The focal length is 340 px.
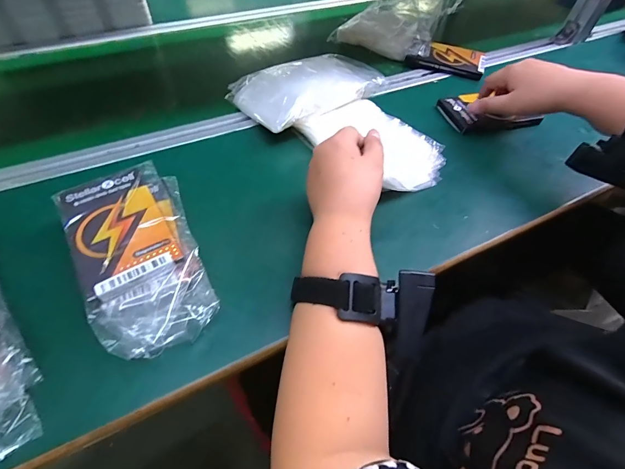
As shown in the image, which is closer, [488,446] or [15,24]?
[488,446]

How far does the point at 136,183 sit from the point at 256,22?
553 millimetres

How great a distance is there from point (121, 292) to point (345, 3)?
79.6 centimetres

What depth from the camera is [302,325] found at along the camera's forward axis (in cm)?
27.4

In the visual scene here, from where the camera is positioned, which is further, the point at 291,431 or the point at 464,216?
the point at 464,216

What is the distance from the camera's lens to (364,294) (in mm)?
257

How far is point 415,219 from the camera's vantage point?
37.7 centimetres

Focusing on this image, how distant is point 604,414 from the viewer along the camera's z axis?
163mm

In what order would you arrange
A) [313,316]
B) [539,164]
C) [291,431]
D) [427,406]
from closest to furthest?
[291,431], [313,316], [427,406], [539,164]

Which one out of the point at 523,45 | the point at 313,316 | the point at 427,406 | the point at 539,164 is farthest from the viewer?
the point at 523,45

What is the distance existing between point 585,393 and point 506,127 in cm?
42.1

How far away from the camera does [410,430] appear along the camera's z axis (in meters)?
0.299

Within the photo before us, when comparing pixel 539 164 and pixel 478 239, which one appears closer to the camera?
pixel 478 239

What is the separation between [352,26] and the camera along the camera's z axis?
2.045 ft

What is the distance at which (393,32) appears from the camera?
0.636m

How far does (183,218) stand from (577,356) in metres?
0.327

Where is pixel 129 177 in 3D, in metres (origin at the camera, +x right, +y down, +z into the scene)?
(-0.185, -0.058, 0.346)

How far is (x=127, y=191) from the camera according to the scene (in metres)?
0.333

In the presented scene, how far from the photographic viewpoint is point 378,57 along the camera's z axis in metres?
0.642

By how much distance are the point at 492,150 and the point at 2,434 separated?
0.576 meters

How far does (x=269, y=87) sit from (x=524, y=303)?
0.481m

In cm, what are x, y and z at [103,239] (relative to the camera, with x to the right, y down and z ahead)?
(-18.2, 0.5, 29.8)

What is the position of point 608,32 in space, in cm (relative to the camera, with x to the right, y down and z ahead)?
(63.9, -43.6, 73.8)
